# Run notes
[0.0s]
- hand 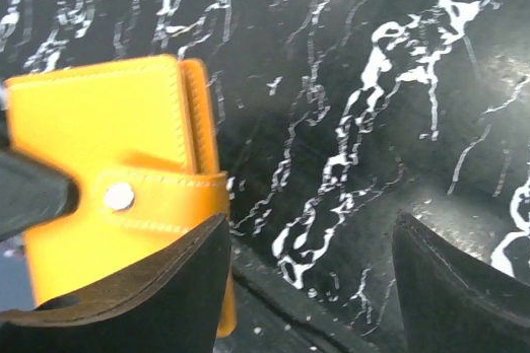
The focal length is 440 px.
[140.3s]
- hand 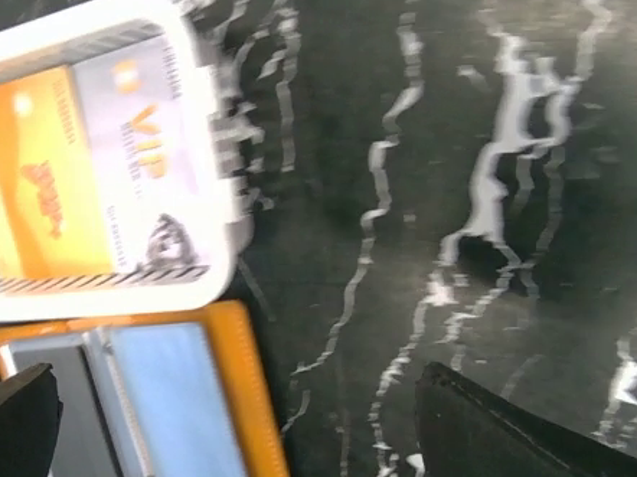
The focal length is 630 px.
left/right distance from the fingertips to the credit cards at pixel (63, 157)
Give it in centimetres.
Left 7.1cm
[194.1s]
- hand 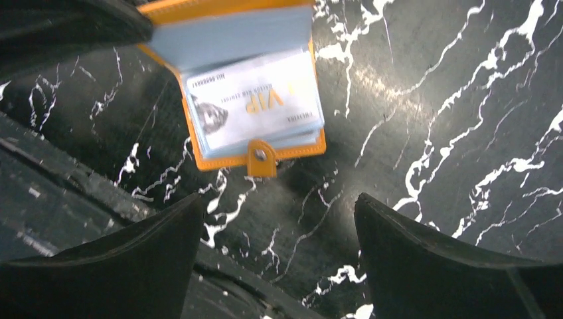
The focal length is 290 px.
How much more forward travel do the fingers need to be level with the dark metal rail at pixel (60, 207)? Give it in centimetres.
6.0cm
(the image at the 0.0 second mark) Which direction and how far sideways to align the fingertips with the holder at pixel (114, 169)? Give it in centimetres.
Left 6.9cm
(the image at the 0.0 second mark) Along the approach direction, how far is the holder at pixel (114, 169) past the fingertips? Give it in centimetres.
1.7cm
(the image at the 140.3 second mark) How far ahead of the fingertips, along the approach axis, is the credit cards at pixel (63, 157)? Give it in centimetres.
13.0cm
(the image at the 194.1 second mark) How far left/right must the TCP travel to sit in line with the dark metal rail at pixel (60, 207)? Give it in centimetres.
Left 20.4cm
